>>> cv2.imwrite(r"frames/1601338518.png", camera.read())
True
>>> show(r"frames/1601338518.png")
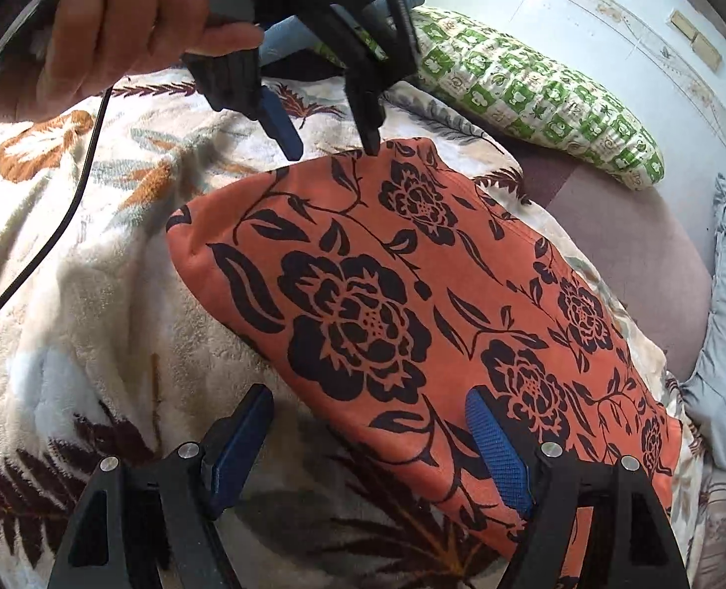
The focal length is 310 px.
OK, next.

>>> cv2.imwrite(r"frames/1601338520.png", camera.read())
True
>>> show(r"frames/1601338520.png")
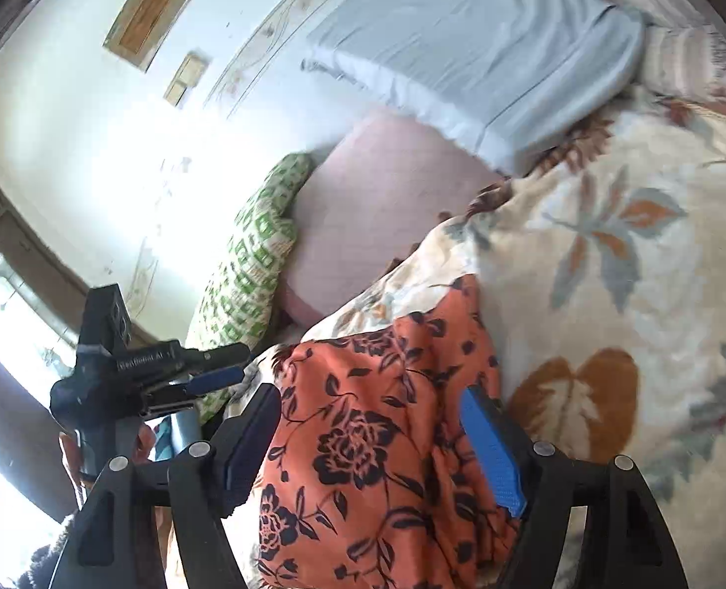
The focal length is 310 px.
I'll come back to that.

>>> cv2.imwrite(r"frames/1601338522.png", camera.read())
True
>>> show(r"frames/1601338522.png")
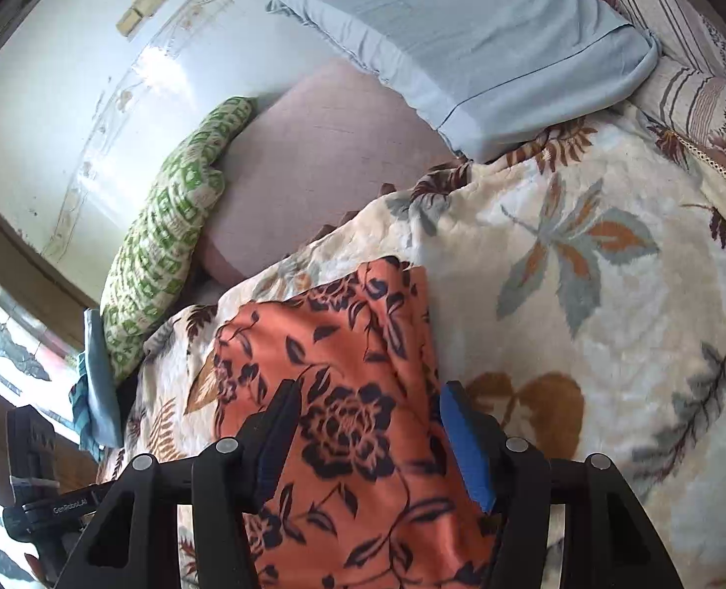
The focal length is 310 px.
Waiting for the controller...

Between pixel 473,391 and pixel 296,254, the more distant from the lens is pixel 296,254.
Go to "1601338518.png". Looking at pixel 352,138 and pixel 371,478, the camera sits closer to pixel 371,478.
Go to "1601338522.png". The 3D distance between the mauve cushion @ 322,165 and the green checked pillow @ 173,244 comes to 0.284 m.
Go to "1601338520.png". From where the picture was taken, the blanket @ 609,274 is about 0.178 m away.
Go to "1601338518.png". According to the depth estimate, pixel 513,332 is 0.162 m from the camera.
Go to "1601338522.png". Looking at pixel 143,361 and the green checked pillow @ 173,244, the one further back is pixel 143,361.
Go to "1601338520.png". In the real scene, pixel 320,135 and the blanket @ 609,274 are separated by 0.715 m, point to point.
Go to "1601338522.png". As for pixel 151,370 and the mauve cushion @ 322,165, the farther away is pixel 151,370.
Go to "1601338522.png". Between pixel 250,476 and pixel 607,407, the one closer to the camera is pixel 250,476.
